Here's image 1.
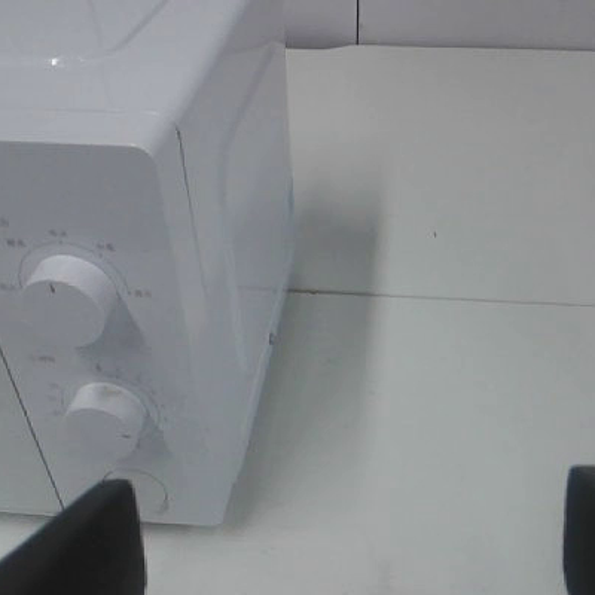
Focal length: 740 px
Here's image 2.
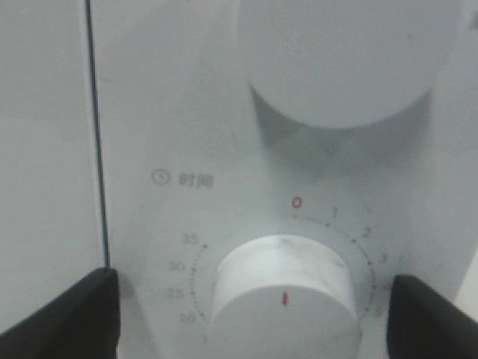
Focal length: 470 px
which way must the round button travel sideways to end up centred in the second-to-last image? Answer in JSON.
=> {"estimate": "right"}
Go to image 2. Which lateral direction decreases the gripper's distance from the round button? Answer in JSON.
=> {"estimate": "right"}
